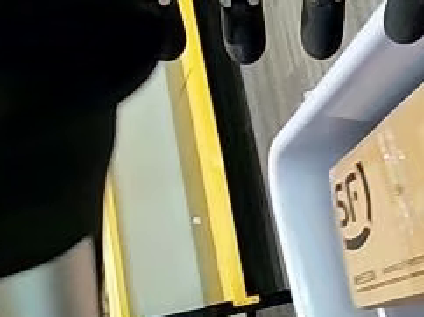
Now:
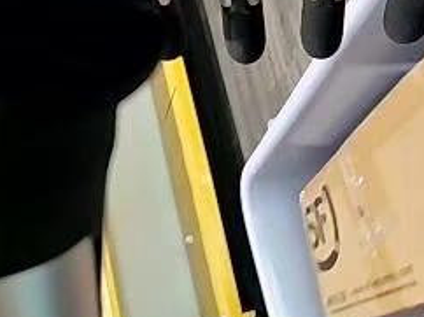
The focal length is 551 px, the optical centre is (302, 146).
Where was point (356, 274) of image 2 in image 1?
[389, 252]
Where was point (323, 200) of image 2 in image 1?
[356, 177]
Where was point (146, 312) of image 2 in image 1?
[150, 290]
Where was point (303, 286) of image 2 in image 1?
[329, 264]
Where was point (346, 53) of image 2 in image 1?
hidden
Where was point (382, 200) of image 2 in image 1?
out of view
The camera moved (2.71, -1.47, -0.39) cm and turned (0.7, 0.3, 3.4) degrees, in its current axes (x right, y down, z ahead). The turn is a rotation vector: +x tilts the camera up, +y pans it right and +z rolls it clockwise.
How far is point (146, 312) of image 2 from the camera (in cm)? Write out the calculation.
Same point in image 1: (150, 290)
Lens distortion: small
With the camera's turn undone = (150, 290) rotated by (-0.7, -0.3, -3.4) degrees = (155, 306)
Shift in x = 155 − 146 = 9 px, too small to triangulate
Depth by eye ≈ 144.9 cm
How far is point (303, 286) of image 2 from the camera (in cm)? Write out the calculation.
Same point in image 1: (329, 264)
Lens distortion: small
With the camera's turn undone = (329, 264) rotated by (-0.7, -0.3, -3.4) degrees = (333, 269)
Shift in x = 333 − 303 = 30 px
Pixels from centre = 333 − 302 = 31 px
Depth = (focal length × move right − pixels from centre × move ahead) / shift = (551 × 2.71 − 31 × (-0.39)) / 30 = (1493.21 − (-12.09)) / 30 = 1505.3 / 30 = 50.2 cm
